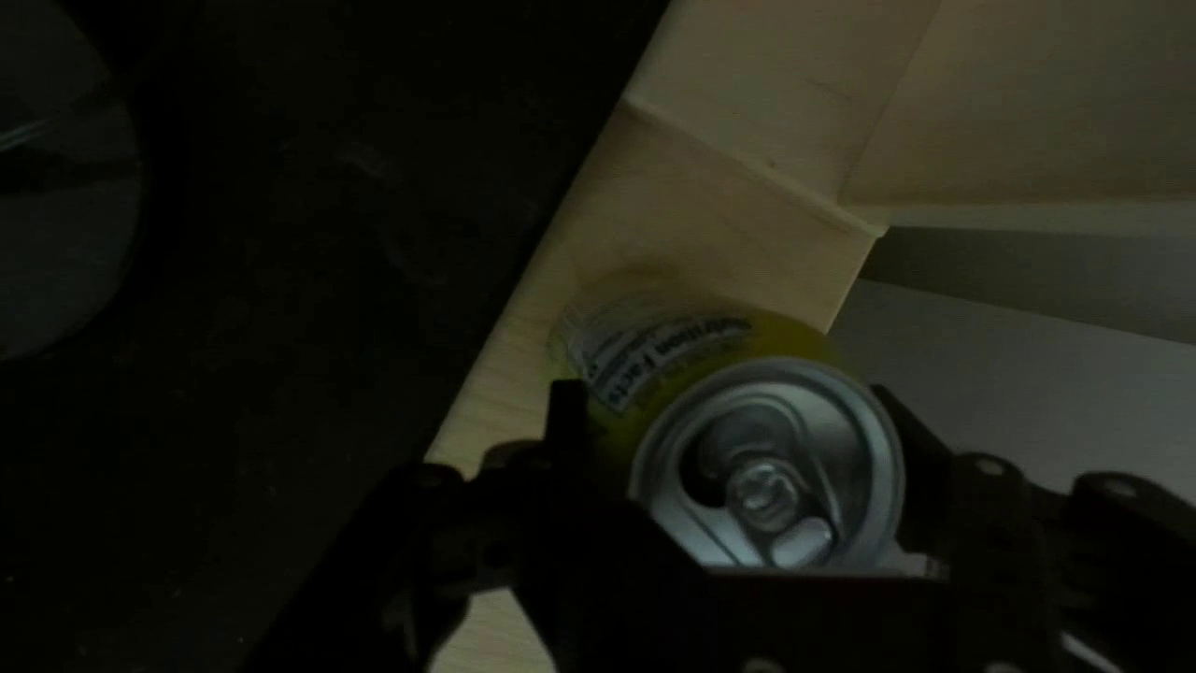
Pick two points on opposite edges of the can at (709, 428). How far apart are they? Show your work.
Physical size ≈ 6.4 cm
Edge pixels: (590, 393), (903, 487)
Size in pixels = √((903 − 590)² + (487 − 393)²) = 327 px
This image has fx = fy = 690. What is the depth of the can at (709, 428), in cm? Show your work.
Depth = focal length × physical size ÷ size in pixels = 690 × 6.4 ÷ 327 = 13.5 cm
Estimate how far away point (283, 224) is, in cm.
20.9
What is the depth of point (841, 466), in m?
0.132
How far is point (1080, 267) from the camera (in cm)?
55.1
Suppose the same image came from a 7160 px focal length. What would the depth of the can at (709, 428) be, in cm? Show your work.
Depth = focal length × physical size ÷ size in pixels = 7160 × 6.4 ÷ 327 = 140.1 cm
